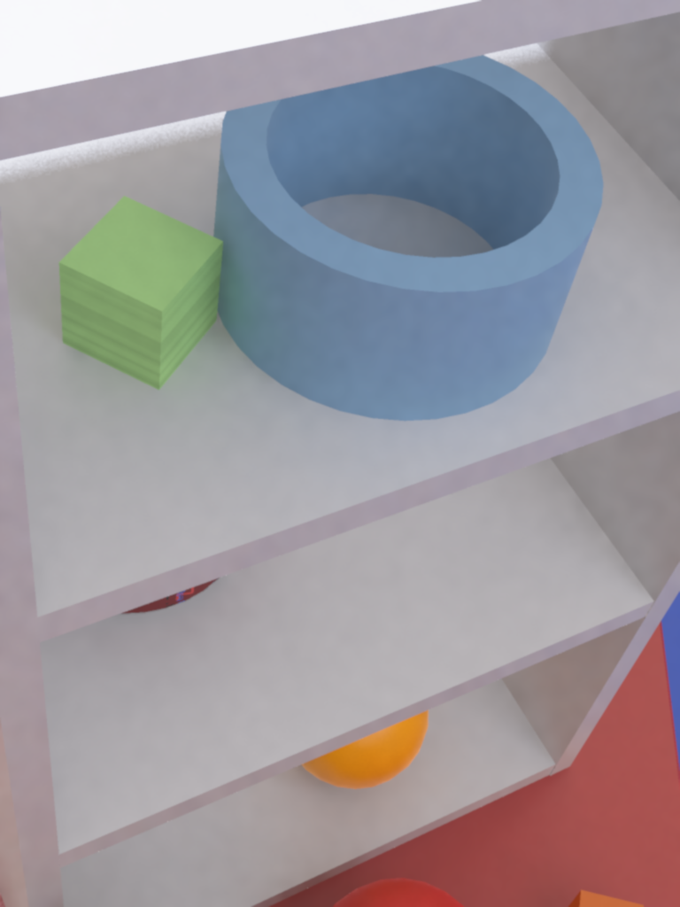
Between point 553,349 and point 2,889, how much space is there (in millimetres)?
326

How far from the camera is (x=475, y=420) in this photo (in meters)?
0.354

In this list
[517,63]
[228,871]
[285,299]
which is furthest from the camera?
[228,871]

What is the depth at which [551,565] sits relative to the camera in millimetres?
504

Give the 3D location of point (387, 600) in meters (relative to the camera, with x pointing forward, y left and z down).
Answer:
(0.485, -0.017, 0.053)

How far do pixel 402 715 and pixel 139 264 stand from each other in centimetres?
20.4

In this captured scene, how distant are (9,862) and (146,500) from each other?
0.191 meters

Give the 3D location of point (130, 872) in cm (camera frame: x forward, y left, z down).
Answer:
(55.7, 8.7, 17.4)

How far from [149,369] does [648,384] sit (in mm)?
137

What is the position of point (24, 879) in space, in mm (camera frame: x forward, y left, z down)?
(416, 98, 132)

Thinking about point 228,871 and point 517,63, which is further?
point 228,871

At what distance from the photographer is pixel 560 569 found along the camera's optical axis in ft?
1.653

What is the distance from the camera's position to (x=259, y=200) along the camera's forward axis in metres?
0.324

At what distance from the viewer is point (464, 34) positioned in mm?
224

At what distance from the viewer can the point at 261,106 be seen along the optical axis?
1.134 ft

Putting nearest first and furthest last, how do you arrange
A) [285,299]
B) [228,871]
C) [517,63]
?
[285,299] → [517,63] → [228,871]

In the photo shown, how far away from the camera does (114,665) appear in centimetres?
45.5

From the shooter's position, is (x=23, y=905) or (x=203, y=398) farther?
(x=23, y=905)

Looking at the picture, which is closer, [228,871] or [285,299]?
[285,299]

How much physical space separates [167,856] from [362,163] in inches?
12.44

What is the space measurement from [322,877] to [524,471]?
19.6 centimetres

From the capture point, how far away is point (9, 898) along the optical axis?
51.3 cm

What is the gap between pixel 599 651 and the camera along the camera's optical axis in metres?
0.547
